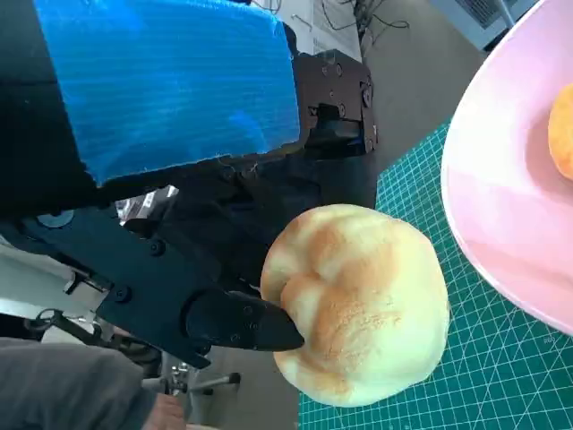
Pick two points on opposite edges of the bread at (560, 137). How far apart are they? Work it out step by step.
True size: about 4.8 cm
Edges: (560, 91), (560, 173)
Size in the image = 173 - 91 = 82 px
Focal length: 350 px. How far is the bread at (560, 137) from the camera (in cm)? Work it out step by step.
Distance = focal length * true size / size in the image = 350 * 4.8 / 82 = 20.5 cm
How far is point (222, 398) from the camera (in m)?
2.04
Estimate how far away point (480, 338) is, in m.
0.25
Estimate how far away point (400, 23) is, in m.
2.05
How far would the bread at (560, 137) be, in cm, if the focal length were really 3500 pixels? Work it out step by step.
Distance = focal length * true size / size in the image = 3500 * 4.8 / 82 = 204.9 cm
